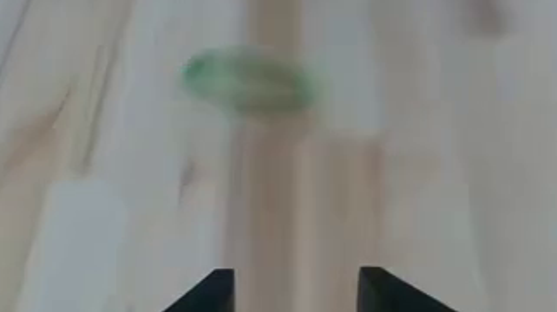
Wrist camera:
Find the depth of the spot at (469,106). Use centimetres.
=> Around 32.1 centimetres.
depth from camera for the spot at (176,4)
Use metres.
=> About 0.377 metres.
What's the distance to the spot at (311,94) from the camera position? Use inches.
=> I'd say 12.9 inches.
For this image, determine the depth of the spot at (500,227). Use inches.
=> The spot at (500,227) sits about 10.8 inches away.
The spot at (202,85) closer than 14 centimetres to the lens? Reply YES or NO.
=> NO
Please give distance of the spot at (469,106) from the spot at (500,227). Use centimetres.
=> About 7.8 centimetres.
